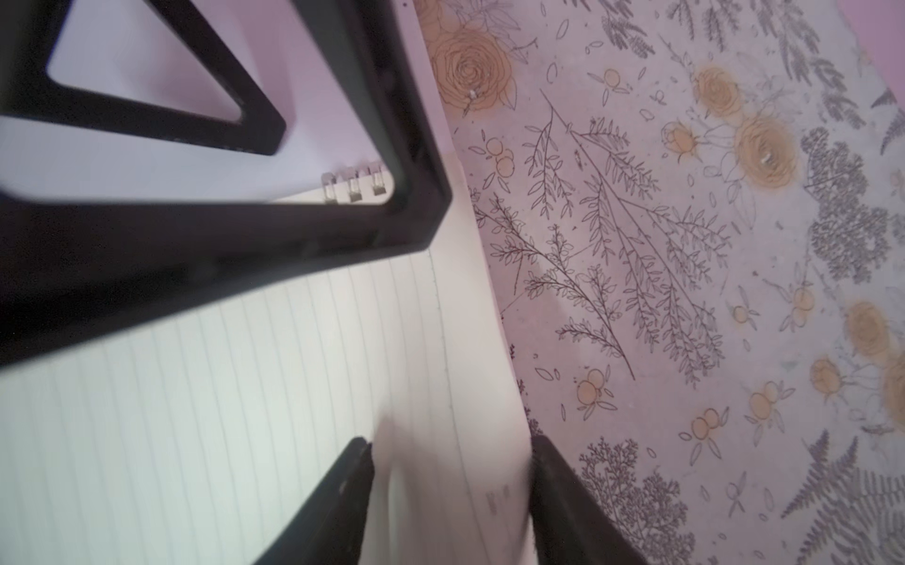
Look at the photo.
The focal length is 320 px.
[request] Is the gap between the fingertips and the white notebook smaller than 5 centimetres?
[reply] no
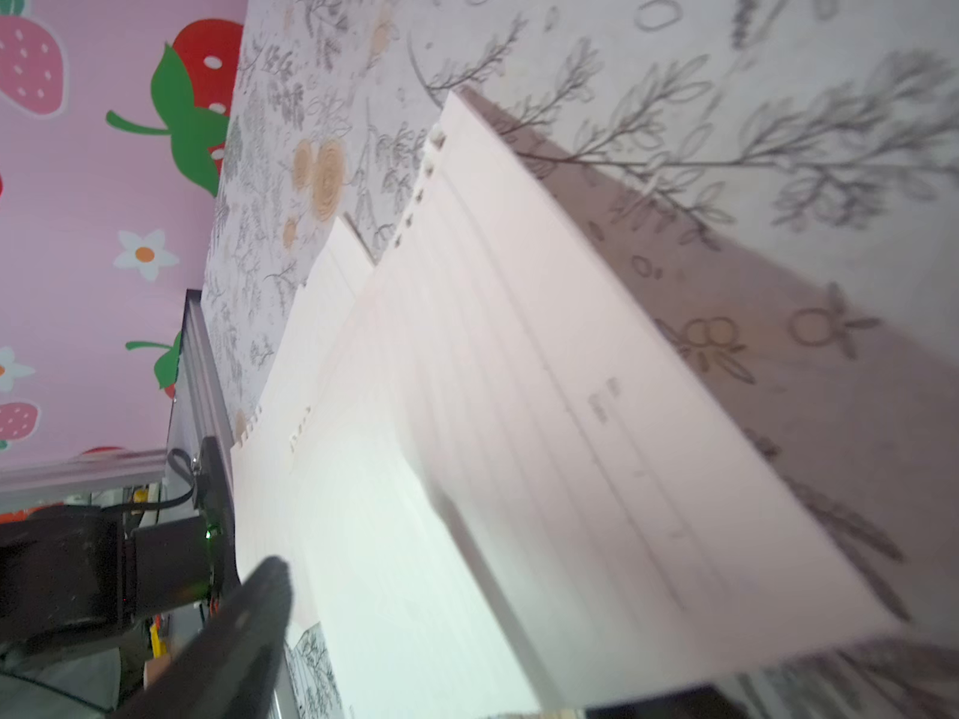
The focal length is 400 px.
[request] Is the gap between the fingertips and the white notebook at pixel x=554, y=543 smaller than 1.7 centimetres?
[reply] no
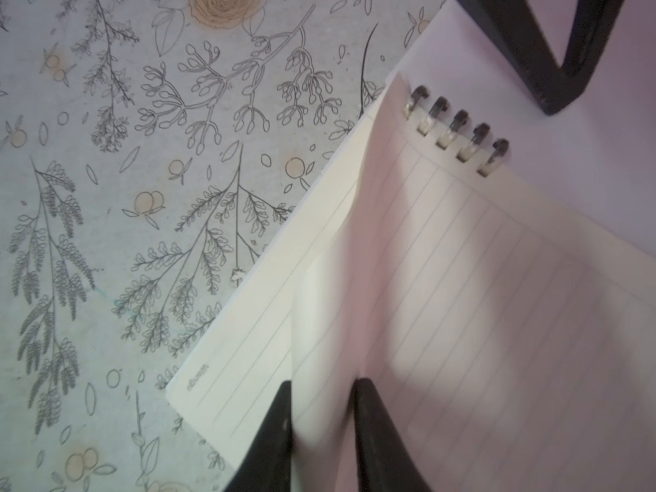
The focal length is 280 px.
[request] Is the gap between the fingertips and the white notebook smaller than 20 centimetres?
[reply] yes
